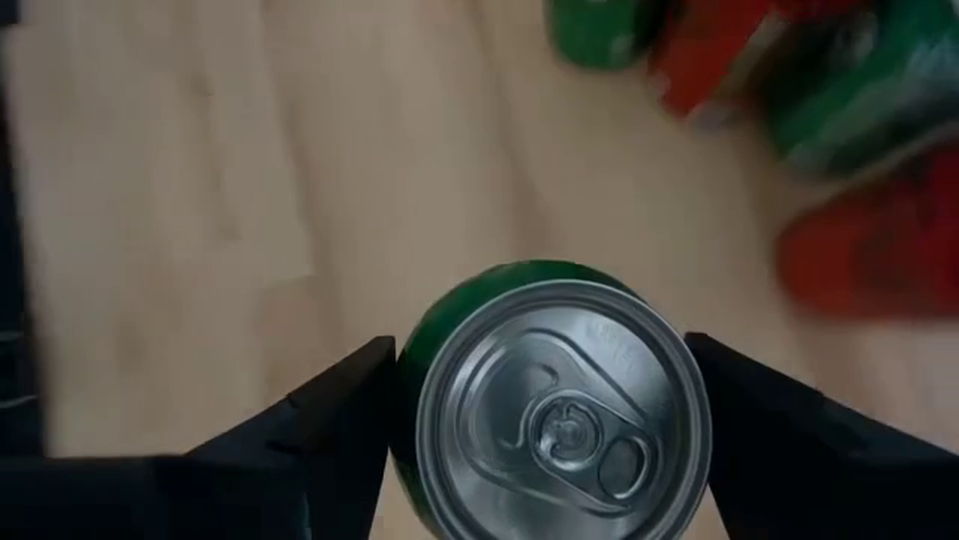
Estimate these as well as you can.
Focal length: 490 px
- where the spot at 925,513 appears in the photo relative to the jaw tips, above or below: Below.
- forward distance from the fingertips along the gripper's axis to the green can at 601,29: 184 millimeters.
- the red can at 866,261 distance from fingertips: 170 millimeters.
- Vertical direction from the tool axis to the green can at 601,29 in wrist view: Up.
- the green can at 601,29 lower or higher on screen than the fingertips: Higher.
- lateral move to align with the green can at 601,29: Right: 49 millimeters.
